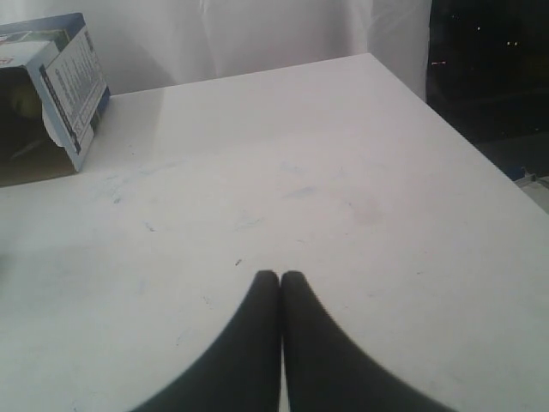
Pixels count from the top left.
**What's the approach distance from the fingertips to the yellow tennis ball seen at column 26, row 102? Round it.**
35 centimetres.

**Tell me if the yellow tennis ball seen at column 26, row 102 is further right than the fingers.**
Nope.

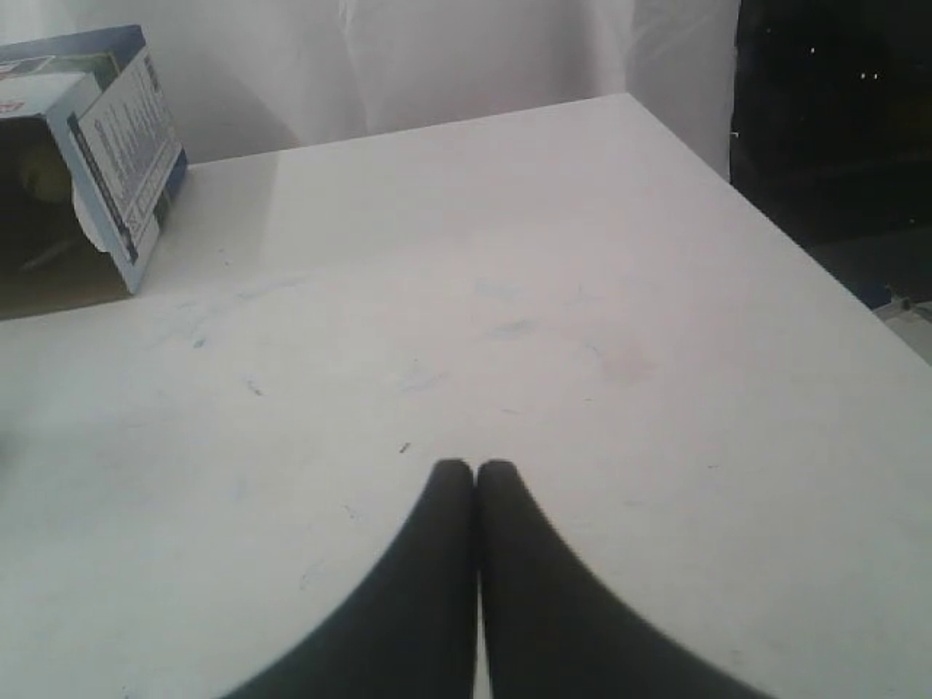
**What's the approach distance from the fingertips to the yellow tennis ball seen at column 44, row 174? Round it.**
35 centimetres.

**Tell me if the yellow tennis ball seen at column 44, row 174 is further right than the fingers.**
Nope.

